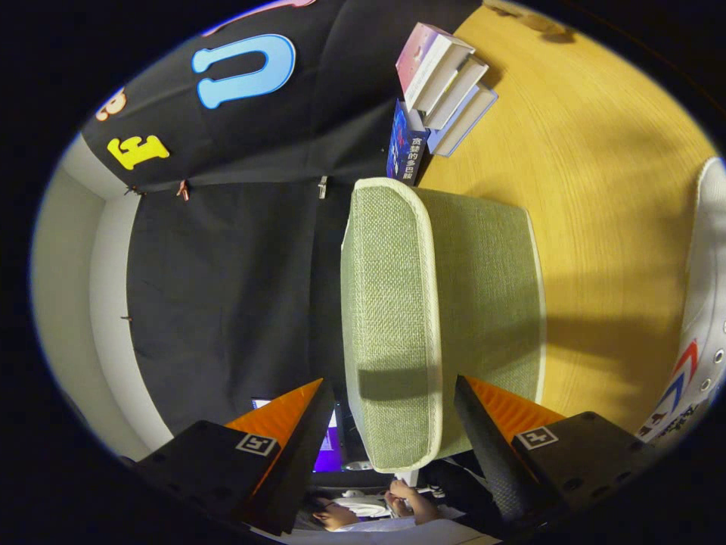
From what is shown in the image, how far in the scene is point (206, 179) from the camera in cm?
100.3

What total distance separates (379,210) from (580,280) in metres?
0.178

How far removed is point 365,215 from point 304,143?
0.956 metres

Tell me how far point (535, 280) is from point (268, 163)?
3.784 ft

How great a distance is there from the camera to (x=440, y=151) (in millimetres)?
356

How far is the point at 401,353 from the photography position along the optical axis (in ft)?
0.503

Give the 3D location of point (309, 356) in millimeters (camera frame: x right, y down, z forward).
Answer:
(-229, 394, 958)

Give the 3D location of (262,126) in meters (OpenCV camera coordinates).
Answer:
(-0.408, -0.642, 0.738)

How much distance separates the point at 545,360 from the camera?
179 mm

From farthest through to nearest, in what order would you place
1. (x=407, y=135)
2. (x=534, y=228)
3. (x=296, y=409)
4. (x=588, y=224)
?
1. (x=407, y=135)
2. (x=534, y=228)
3. (x=588, y=224)
4. (x=296, y=409)

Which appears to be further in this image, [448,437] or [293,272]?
[293,272]

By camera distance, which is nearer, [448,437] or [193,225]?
[448,437]

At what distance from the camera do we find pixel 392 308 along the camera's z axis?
15.9cm

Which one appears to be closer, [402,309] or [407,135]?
[402,309]

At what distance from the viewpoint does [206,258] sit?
39.02 inches

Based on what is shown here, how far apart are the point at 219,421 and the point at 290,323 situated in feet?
2.432

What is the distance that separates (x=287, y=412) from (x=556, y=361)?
0.228 m

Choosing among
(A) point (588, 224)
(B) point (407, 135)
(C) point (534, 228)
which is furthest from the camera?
(B) point (407, 135)

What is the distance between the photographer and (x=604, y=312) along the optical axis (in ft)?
0.393

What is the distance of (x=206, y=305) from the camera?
37.68 inches

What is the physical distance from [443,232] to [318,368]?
94.3cm

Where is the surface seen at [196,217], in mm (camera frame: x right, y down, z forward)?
(-846, -318, 1012)

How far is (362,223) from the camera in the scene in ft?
0.557
